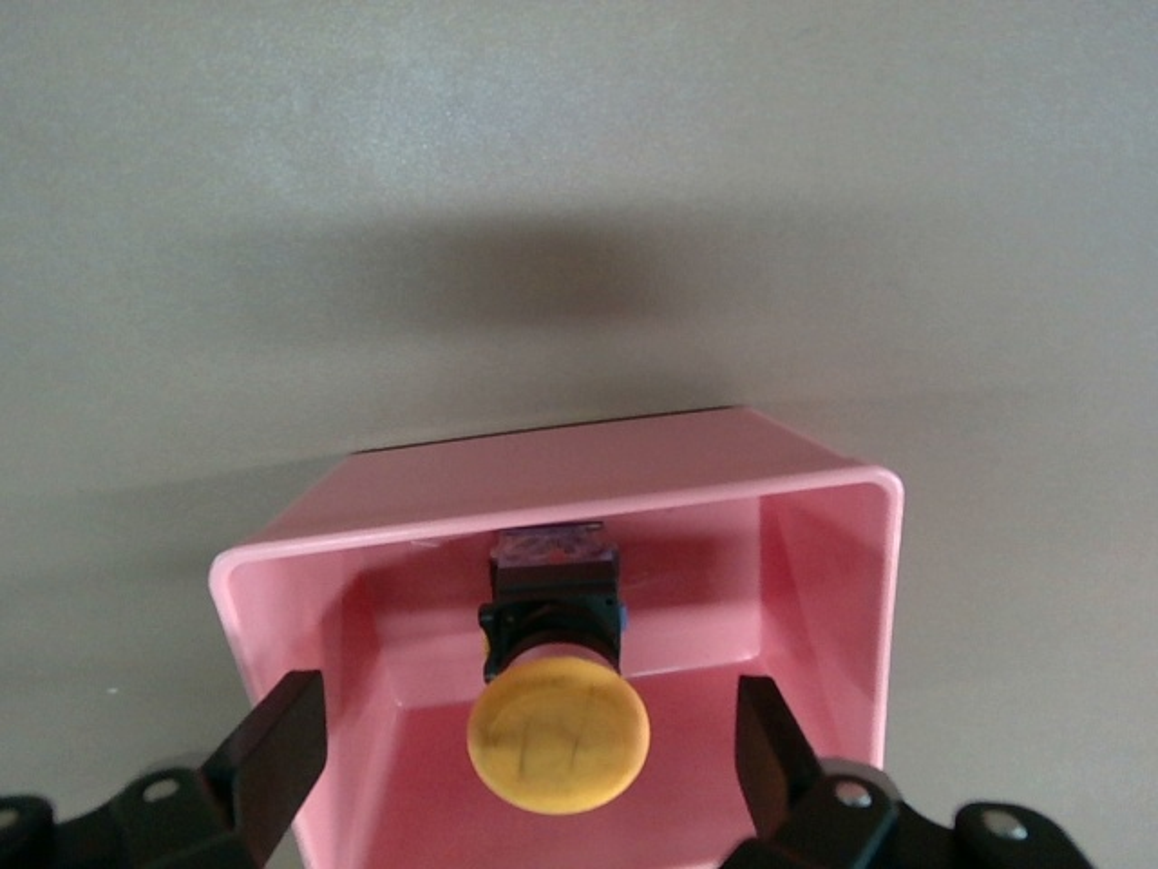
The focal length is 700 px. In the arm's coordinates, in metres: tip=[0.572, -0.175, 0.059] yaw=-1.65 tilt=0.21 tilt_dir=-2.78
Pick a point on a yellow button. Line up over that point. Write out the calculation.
Yellow button: pixel (560, 730)
Spot straight below the gripper: (537, 692)
Error right in the image: about 0.004 m
Error up in the image: about 0.004 m
Image right, in the arm's axes = (cos(yaw), sin(yaw)) = (cos(-1.65), sin(-1.65)) = (-0.079, -0.997)
Image up, in the arm's axes = (-sin(yaw), cos(yaw)) = (0.997, -0.079)
Move = error right * image right + error up * image up = 0.004 * (-0.079, -0.997) + 0.004 * (0.997, -0.079) = (0.004, -0.004) m
Target = tip + move = (0.572, -0.175) + (0.004, -0.004) = (0.576, -0.179) m
Distance to move = sqrt(0.004^2 + (-0.004)^2) = 0.006 m
Lined up before moving (within 0.02 m)? 0.006 < 0.02, so yes
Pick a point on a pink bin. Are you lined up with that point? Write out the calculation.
Pink bin: pixel (853, 544)
Spot straight below the gripper: (537, 692)
Error right in the image: about 0.076 m
Error up in the image: about 0.031 m
Image right, in the arm's axes = (cos(yaw), sin(yaw)) = (cos(-1.65), sin(-1.65)) = (-0.079, -0.997)
Image up, in the arm's axes = (-sin(yaw), cos(yaw)) = (0.997, -0.079)
Move = error right * image right + error up * image up = 0.076 * (-0.079, -0.997) + 0.031 * (0.997, -0.079) = (0.025, -0.078) m
Target = tip + move = (0.572, -0.175) + (0.025, -0.078) = (0.597, -0.253) m
Distance to move = sqrt(0.025^2 + (-0.078)^2) = 0.082 m
Lined up (within 0.02 m)? 0.082 >= 0.02, so no
